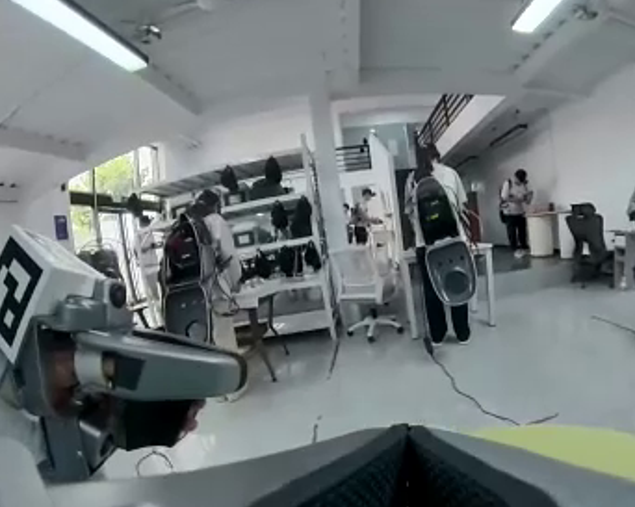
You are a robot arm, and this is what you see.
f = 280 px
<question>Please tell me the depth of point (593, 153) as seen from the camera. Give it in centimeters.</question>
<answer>About 249.4 cm from the camera.</answer>
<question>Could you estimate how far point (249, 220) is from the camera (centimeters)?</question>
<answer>Somewhere near 291.7 cm.</answer>
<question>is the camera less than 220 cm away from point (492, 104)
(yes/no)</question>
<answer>No</answer>
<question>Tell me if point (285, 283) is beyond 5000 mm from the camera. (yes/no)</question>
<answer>No</answer>
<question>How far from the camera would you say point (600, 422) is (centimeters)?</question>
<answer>The depth is 66.5 cm.</answer>
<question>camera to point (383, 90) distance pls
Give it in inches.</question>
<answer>Approximately 116.2 in.</answer>
